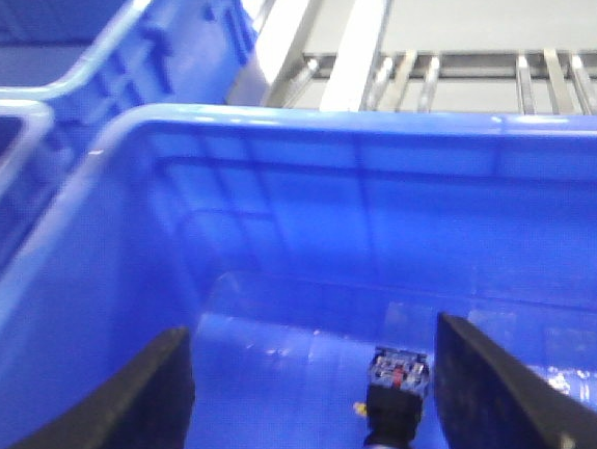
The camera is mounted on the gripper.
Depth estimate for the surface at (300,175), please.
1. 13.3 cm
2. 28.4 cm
2.
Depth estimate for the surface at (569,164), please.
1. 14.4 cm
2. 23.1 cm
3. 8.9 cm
2.
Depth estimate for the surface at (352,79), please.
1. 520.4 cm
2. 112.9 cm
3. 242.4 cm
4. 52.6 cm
4.
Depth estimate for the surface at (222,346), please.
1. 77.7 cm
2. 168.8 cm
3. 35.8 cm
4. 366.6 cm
3.
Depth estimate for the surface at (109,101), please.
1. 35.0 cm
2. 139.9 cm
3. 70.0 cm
1.
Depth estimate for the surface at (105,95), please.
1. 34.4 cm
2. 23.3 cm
1.
